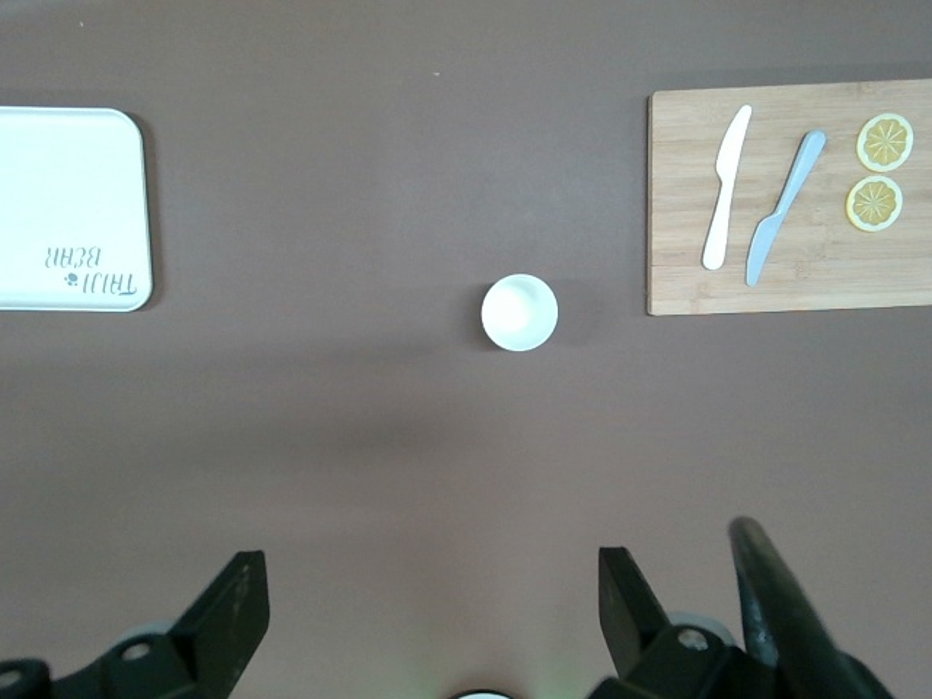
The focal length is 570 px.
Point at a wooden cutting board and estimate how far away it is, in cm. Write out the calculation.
Pixel: (826, 262)
Endpoints: (786, 86), (794, 309)
Size in the image = √((794 - 786)² + (309 - 86)²) = 223 px
True size ≈ 23.8 cm
Depth = focal length × true size / size in the image = 570 × 23.8 / 223 = 60.8 cm
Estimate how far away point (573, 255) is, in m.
0.633
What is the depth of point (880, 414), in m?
0.657
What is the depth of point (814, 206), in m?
0.608
